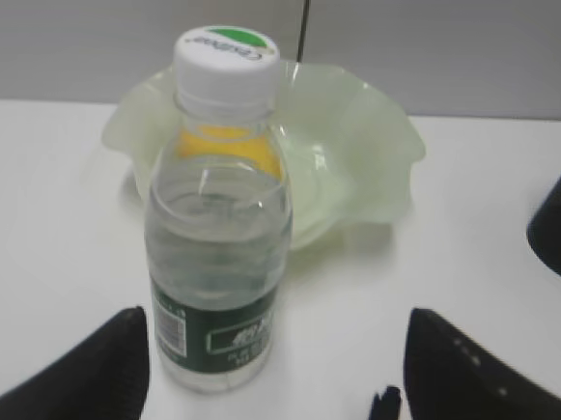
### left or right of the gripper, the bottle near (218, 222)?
left

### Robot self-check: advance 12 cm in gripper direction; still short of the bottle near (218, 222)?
no

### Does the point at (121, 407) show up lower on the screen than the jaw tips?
yes

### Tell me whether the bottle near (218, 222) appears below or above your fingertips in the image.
above

